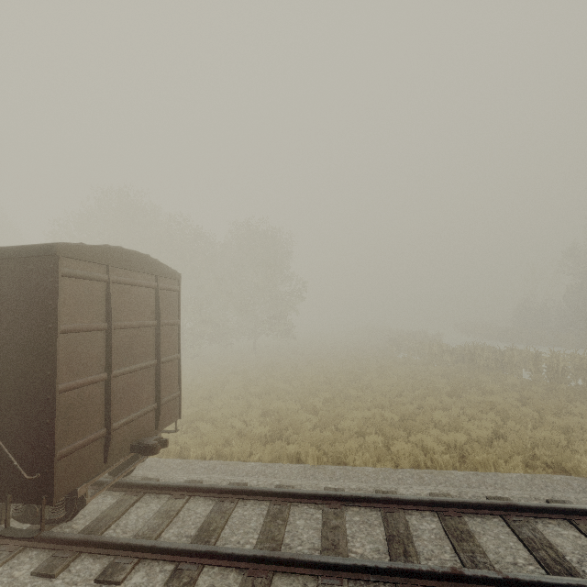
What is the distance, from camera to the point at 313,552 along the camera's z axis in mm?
4523

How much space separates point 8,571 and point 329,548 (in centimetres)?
479

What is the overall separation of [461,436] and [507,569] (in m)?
5.33

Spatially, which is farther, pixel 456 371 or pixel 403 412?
pixel 456 371

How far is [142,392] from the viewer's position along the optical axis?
19.9 feet

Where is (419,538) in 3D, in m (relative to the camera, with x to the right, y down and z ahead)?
(2.03, 3.95, 4.73)

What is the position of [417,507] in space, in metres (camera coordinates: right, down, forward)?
(2.27, 3.91, 5.36)

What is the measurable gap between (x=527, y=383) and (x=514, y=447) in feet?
31.1

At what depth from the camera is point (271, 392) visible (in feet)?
49.6

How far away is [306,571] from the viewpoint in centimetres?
410

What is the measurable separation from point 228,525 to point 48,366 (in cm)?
398

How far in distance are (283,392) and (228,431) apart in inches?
181

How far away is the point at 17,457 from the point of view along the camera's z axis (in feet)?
13.7

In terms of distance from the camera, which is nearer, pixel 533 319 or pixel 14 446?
pixel 14 446

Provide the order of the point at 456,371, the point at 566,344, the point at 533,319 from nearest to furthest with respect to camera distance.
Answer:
the point at 456,371, the point at 566,344, the point at 533,319

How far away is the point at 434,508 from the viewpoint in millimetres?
5316

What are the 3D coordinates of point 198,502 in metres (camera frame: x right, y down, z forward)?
(-1.89, 4.16, 5.86)

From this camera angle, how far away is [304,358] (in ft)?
88.2

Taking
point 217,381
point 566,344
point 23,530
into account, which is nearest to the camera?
point 23,530

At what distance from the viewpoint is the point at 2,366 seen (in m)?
4.31

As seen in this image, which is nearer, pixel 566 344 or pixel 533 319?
pixel 566 344

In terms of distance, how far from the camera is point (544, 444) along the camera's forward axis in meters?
8.47
